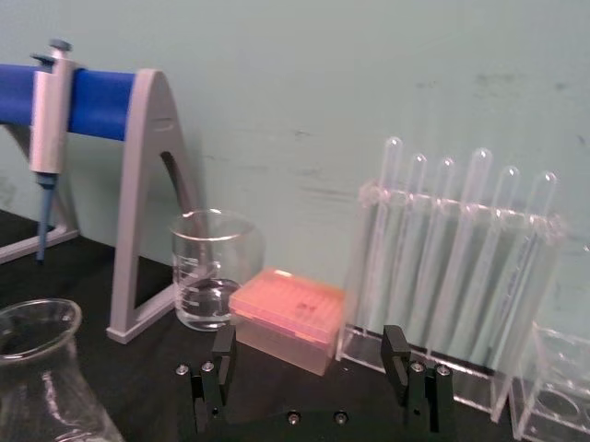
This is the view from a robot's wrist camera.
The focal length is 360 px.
Operator: Along the camera's depth axis, how much farther is point 196,140 than point 54,411? Give it in millimeters. Reply in plain English.
Robot: Compared with point 54,411, point 196,140 is farther from the lens by 282 mm.
Operator: Let me know the depth of point 131,19. Give it in millimeters. Reply in plain English.
Robot: Point 131,19 is at a depth of 449 mm.
Operator: How far from the camera would you say point 449,164 is? Give it in millimeters. Reply in plain English.
Robot: Point 449,164 appears at a camera distance of 336 mm.
